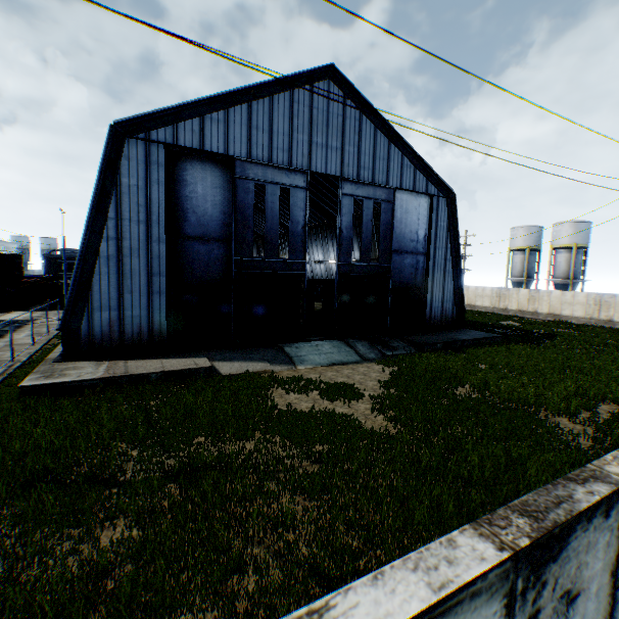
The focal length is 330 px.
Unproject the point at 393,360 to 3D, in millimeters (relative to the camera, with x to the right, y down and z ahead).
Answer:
(4737, 2822, 18467)

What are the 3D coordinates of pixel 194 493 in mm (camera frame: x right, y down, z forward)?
(-2438, 3900, 7001)

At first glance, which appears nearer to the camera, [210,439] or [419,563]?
[419,563]

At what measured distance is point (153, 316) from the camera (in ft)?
55.2

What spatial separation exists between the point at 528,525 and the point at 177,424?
35.1 feet

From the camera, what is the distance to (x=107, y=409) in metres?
11.2

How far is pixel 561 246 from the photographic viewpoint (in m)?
43.3

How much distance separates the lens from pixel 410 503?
7.21 m

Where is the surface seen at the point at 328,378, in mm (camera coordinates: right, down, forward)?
(912, 3324, 15924)

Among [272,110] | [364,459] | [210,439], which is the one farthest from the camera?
[272,110]

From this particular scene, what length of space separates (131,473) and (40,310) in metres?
36.8

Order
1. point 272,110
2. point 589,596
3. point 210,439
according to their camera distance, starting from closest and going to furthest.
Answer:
point 589,596 → point 210,439 → point 272,110

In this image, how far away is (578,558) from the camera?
6.32 ft

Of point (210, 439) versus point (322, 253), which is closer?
point (210, 439)

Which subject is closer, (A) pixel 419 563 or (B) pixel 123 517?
(A) pixel 419 563

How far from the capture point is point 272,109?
725 inches

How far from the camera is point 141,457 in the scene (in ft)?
28.6

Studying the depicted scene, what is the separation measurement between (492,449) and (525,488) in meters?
1.78

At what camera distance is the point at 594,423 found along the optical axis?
447 inches

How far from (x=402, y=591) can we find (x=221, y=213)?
18892 mm

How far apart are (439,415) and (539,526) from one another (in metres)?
10.2

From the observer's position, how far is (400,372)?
17.1 metres

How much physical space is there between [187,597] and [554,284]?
2119 inches
